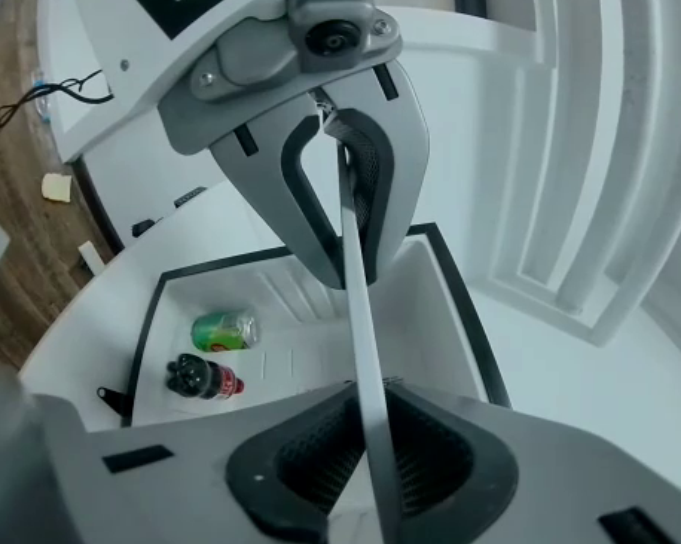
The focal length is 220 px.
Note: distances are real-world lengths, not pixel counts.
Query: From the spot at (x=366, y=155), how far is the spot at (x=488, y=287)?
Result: Roughly 1117 mm.
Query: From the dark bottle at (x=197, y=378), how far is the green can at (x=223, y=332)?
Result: Roughly 83 mm.
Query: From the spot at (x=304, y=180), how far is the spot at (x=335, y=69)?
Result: Roughly 48 mm.
